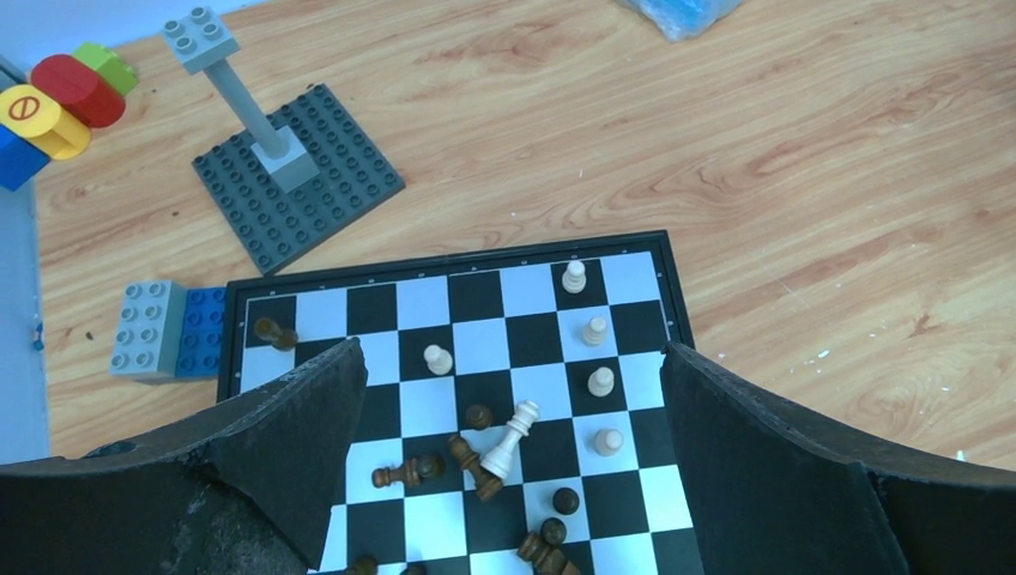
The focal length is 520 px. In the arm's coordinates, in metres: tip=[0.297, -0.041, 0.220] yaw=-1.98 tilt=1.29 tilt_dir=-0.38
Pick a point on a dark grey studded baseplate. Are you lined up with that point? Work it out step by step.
Dark grey studded baseplate: pixel (284, 222)
Going straight down, the gripper lands at: (535, 437)
Gap right in the image ≈ -0.192 m
Gap up in the image ≈ 0.160 m
Image right, in the arm's axes = (cos(yaw), sin(yaw)) = (cos(-1.98), sin(-1.98)) = (-0.398, -0.917)
Image up, in the arm's axes = (-sin(yaw), cos(yaw)) = (0.917, -0.398)
Move = gap right · image right + gap up · image up = -0.192 · (-0.398, -0.917) + 0.160 · (0.917, -0.398) = (0.223, 0.112) m
New position = tip + move = (0.297, -0.041) + (0.223, 0.112) = (0.520, 0.071) m
Length of the move = √(0.223² + 0.112²) = 0.250 m
Lined up (within 0.02 m)? 0.250 ≥ 0.02, so no
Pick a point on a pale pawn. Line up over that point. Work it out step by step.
Pale pawn: pixel (435, 356)
Going straight down, the gripper lands at: (535, 437)
Gap right in the image ≈ -0.060 m
Gap up in the image ≈ 0.045 m
Image right, in the arm's axes = (cos(yaw), sin(yaw)) = (cos(-1.98), sin(-1.98)) = (-0.398, -0.917)
Image up, in the arm's axes = (-sin(yaw), cos(yaw)) = (0.917, -0.398)
Move = gap right · image right + gap up · image up = -0.060 · (-0.398, -0.917) + 0.045 · (0.917, -0.398) = (0.065, 0.037) m
New position = tip + move = (0.297, -0.041) + (0.065, 0.037) = (0.362, -0.004) m
Length of the move = √(0.065² + 0.037²) = 0.075 m
Lined up before moving (within 0.02 m)? 0.075 ≥ 0.02, so no
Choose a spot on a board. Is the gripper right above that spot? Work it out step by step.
Board: pixel (481, 302)
Going straight down, the gripper lands at: (535, 437)
Gap right in the image ≈ -0.036 m
Gap up in the image ≈ 0.089 m
Image right, in the arm's axes = (cos(yaw), sin(yaw)) = (cos(-1.98), sin(-1.98)) = (-0.398, -0.917)
Image up, in the arm's axes = (-sin(yaw), cos(yaw)) = (0.917, -0.398)
Move = gap right · image right + gap up · image up = -0.036 · (-0.398, -0.917) + 0.089 · (0.917, -0.398) = (0.096, -0.002) m
New position = tip + move = (0.297, -0.041) + (0.096, -0.002) = (0.393, -0.043) m
Length of the move = √(0.096² + (-0.002)²) = 0.096 m
Lined up (within 0.02 m)? 0.096 ≥ 0.02, so no
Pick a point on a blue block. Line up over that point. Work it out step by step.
Blue block: pixel (199, 353)
Going straight down, the gripper lands at: (535, 437)
Gap right in the image ≈ -0.230 m
Gap up in the image ≈ 0.053 m
Image right, in the arm's axes = (cos(yaw), sin(yaw)) = (cos(-1.98), sin(-1.98)) = (-0.398, -0.917)
Image up, in the arm's axes = (-sin(yaw), cos(yaw)) = (0.917, -0.398)
Move = gap right · image right + gap up · image up = -0.230 · (-0.398, -0.917) + 0.053 · (0.917, -0.398) = (0.140, 0.190) m
New position = tip + move = (0.297, -0.041) + (0.140, 0.190) = (0.437, 0.149) m
Length of the move = √(0.140² + 0.190²) = 0.236 m
Lined up before moving (within 0.02 m)? 0.236 ≥ 0.02, so no
